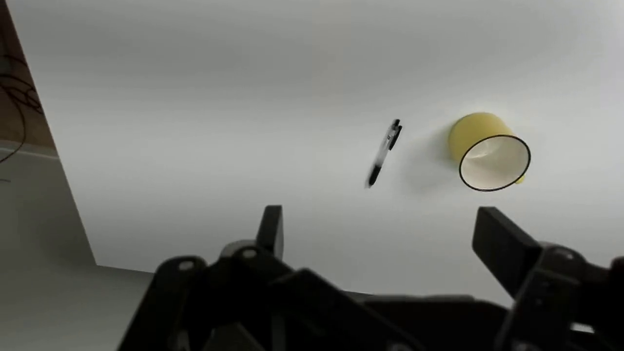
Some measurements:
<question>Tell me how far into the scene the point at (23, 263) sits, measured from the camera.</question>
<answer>83.1 centimetres from the camera.</answer>
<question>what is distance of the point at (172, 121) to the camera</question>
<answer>Estimated at 59.6 centimetres.</answer>
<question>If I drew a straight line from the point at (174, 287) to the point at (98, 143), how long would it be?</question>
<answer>About 64.0 centimetres, straight-line.</answer>
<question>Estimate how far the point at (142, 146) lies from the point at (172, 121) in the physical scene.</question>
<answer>The distance is about 8.3 centimetres.</answer>
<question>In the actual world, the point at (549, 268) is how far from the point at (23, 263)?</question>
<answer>105.2 centimetres</answer>
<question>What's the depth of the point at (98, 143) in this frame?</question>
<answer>The depth is 63.1 centimetres.</answer>
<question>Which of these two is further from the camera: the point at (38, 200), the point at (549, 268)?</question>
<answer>Farther: the point at (38, 200)</answer>
